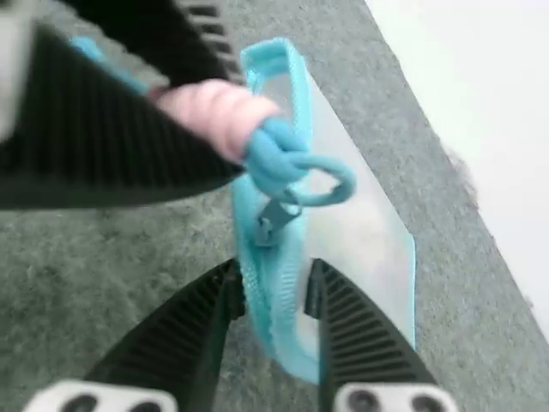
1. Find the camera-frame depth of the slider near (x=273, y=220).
13.0 cm
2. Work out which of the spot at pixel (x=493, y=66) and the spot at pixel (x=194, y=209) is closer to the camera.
the spot at pixel (x=194, y=209)
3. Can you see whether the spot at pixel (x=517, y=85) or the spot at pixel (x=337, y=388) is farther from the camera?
the spot at pixel (x=517, y=85)
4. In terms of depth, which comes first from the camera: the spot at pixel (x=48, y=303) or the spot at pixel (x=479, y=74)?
the spot at pixel (x=48, y=303)
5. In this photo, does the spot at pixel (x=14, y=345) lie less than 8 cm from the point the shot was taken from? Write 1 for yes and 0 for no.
0
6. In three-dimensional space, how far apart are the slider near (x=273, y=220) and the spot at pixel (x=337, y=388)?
6.1 cm
